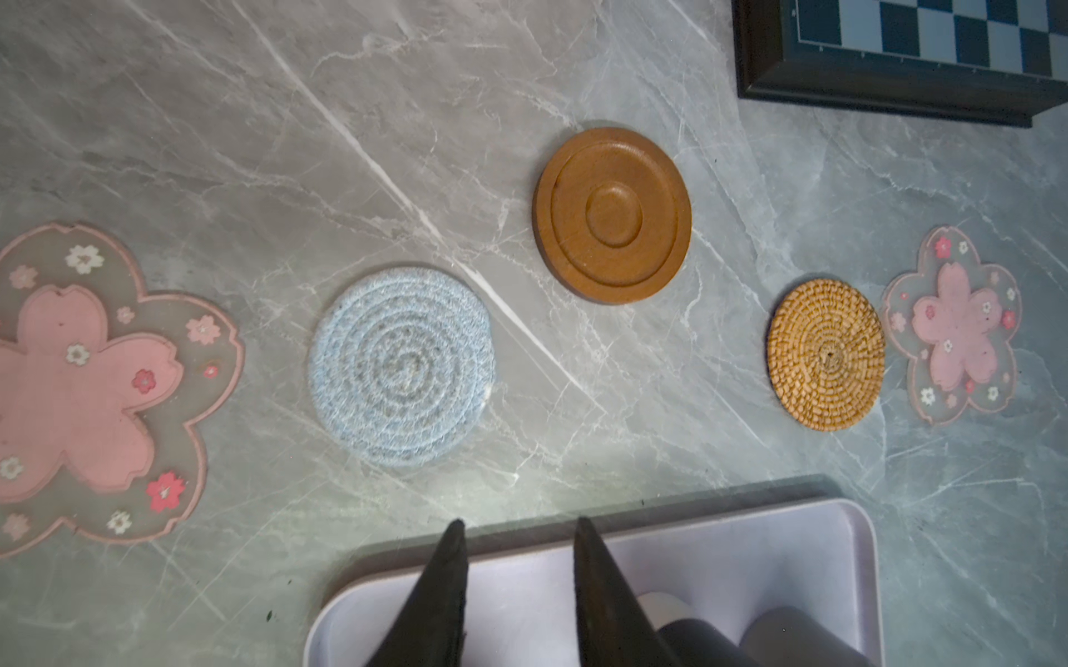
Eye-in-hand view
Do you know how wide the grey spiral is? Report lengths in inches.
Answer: roughly 4.1in
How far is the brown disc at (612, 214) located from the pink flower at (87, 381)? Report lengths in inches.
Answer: roughly 11.9in
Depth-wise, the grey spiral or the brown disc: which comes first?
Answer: the grey spiral
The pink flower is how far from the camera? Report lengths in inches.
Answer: roughly 7.4in
